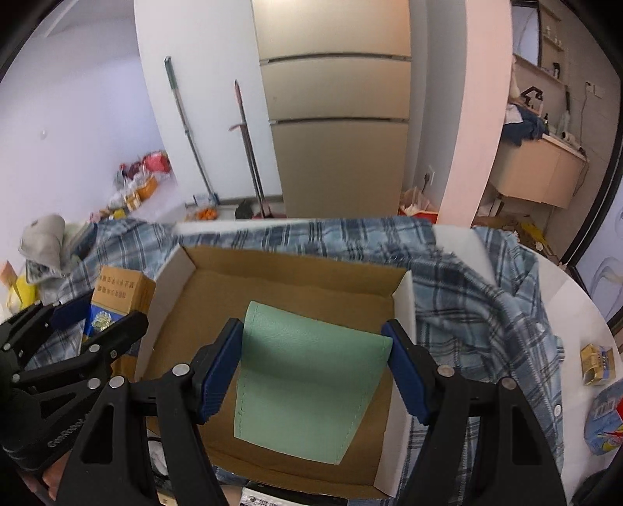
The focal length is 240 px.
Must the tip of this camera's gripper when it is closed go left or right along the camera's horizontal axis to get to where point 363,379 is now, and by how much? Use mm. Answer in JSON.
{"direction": "right", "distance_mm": 23}

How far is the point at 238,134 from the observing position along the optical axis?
1304mm

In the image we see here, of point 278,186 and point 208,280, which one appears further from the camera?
point 278,186

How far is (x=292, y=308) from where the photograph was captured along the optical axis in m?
0.227

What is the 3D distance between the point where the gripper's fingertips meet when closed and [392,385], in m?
0.102

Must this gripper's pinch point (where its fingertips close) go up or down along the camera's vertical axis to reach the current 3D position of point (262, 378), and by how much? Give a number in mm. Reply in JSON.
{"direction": "down", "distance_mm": 23}

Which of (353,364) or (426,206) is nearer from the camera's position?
(353,364)

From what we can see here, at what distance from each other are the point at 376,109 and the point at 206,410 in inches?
35.99

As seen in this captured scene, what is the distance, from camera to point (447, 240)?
0.930 ft

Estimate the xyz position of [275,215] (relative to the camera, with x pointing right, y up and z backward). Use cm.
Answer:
(-22.2, 28.3, -148.9)

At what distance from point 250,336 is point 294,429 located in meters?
0.057

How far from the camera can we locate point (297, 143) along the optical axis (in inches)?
33.25

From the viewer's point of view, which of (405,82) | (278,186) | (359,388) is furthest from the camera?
(278,186)

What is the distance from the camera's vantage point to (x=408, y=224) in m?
0.304

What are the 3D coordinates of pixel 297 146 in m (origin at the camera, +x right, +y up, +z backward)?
(-0.052, 0.439, -0.855)

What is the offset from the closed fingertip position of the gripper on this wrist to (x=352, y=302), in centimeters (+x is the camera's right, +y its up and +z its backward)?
(3.9, -0.5, -9.8)

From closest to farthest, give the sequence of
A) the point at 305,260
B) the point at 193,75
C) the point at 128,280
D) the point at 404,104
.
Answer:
1. the point at 128,280
2. the point at 305,260
3. the point at 404,104
4. the point at 193,75

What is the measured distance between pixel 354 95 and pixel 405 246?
0.692 m

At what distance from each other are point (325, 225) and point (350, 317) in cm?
13.9

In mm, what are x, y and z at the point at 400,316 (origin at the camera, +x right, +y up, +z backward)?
(78, -49, -193)

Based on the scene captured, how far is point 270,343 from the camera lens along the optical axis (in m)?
0.108

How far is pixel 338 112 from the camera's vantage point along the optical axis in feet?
2.430

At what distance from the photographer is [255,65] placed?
96.9 centimetres

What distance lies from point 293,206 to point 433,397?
3.497 ft

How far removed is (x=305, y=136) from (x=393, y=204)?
490mm

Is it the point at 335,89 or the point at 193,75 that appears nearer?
the point at 335,89

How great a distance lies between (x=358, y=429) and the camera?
0.487 ft
